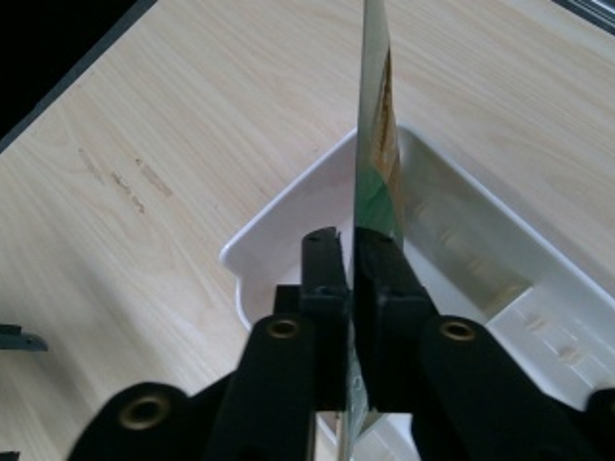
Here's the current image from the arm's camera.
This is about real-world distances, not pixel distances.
Prompt: I want to know how far the point at 514,354 is from the point at 108,116. A rough figure will do. Tell me briefly.
Response: Around 0.38 m, point to point.

Prompt: Estimate depth: the point at 106,127. A rough figure will do. Tell me briefly.
Response: The point at 106,127 sits about 0.37 m away.

Prompt: What's the distance to the point at 160,373 from the camera position? A rough figure will do. Tell me briefly.
Response: Roughly 0.31 m.

Prompt: Am I right that the point at 508,287 is closer to the camera than the point at 108,116, or not? (Y/N)
Response: Y

Prompt: Find the distance between the point at 514,354 and the camera. A rough figure will do. Tell me briefly.
Response: It's roughly 0.26 m from the lens.

Prompt: Estimate how far from the lens the point at 85,285 is. A rough figure will do. Tell me briefly.
Response: It's 0.34 m away.

